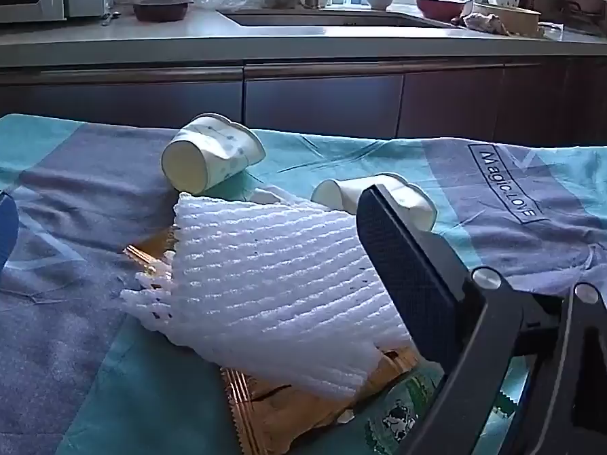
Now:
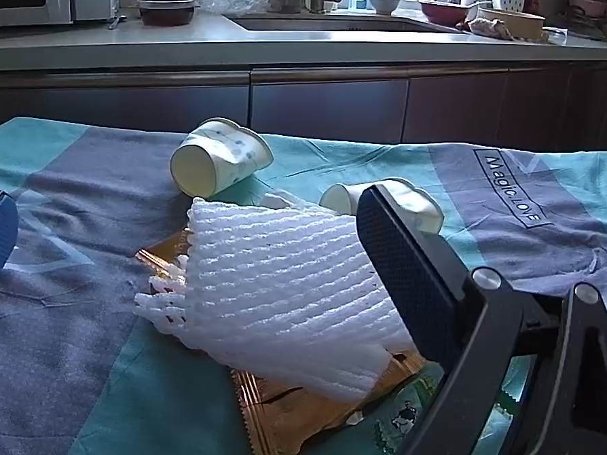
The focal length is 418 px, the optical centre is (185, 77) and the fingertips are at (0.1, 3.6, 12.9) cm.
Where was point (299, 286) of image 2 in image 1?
[287, 283]
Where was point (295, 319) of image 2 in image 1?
[282, 316]
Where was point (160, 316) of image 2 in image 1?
[146, 313]
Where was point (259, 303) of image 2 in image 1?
[245, 299]
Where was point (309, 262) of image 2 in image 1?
[297, 258]
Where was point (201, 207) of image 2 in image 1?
[187, 202]
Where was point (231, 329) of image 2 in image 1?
[217, 326]
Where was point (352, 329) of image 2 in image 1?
[342, 326]
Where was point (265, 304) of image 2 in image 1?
[252, 301]
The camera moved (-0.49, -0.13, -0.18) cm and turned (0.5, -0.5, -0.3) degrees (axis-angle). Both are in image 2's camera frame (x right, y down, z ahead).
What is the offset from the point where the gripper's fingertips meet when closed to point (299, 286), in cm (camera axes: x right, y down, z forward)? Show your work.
Same point in image 1: (287, 283)
Lens distortion: too large to triangulate
Depth ≈ 15.8 cm
Right of the camera ≈ 4.9 cm
Down from the camera ≈ 9.0 cm
From the fingertips = (right, down, depth) − fingertips = (4.9, 9.0, 15.8) − (0.1, 3.6, 12.9) = (4.8, 5.4, 2.9) cm
Between the fingers? no
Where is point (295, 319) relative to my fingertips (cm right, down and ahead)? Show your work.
Same point in image 1: (282, 316)
Lens distortion: too large to triangulate
Depth ≈ 14.5 cm
Right of the camera ≈ 4.4 cm
Down from the camera ≈ 9.8 cm
From the fingertips = (right, down, depth) − fingertips = (4.4, 9.8, 14.5) − (0.1, 3.6, 12.9) = (4.3, 6.2, 1.6) cm
Between the fingers? no
